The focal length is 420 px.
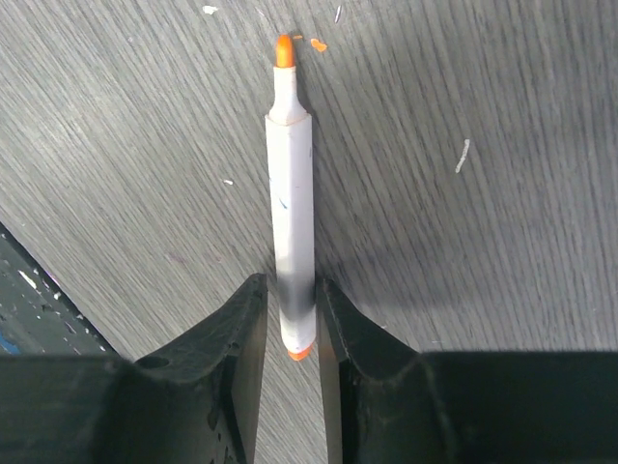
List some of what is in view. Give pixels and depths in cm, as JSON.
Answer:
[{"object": "white pen", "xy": [290, 174], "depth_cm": 11.8}]

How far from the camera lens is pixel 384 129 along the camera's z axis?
114mm

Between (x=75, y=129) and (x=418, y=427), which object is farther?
(x=75, y=129)

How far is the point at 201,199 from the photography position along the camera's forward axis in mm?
140

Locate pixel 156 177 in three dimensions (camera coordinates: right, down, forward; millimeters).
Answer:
(-51, -18, 139)

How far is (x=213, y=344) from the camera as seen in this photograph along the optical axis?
0.280ft

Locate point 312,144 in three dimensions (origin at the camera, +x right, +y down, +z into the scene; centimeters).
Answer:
(0.1, -2.5, 12.1)

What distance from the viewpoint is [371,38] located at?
0.102 meters

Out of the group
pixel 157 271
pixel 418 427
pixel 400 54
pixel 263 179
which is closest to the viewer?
pixel 418 427

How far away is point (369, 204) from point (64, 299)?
0.150m

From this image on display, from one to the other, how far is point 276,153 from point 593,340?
0.119 meters

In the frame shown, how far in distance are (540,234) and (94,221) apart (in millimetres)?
153

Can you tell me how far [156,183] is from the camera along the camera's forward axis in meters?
0.140

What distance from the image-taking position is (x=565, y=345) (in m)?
0.141

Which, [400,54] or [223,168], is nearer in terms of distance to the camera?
[400,54]

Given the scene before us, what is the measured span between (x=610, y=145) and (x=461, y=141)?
0.035 metres

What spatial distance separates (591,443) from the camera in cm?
3.0

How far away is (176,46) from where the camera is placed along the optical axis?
11.4 centimetres
